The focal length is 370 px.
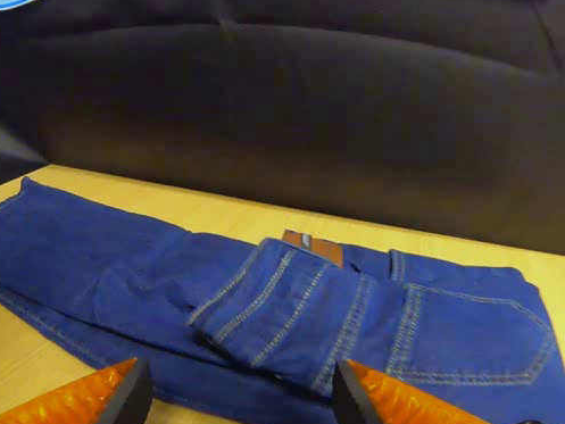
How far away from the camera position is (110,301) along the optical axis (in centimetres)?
25.2

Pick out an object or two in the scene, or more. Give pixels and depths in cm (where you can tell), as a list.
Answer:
- waist (329,256)
- jeans (260,308): 22.8 cm

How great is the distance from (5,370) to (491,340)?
1.103ft

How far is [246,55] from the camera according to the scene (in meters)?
0.331

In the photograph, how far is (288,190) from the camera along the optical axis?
436 mm

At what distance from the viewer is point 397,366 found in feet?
0.643

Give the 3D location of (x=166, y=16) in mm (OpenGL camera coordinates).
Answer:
(-115, 235, -318)

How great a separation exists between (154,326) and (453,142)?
1.058 ft

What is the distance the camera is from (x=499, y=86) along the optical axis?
0.897ft

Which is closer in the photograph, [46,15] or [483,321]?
[483,321]

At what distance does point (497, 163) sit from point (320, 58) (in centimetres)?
21.1

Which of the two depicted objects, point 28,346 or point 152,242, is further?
point 152,242

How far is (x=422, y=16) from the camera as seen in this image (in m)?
0.258

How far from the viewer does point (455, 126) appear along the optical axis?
0.315 meters

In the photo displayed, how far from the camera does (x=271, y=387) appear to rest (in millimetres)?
203

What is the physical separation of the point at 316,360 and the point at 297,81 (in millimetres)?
281

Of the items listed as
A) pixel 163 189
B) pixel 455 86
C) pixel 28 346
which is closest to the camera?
pixel 28 346

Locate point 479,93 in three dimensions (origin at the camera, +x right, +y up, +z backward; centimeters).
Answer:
(18.5, 12.2, -28.5)
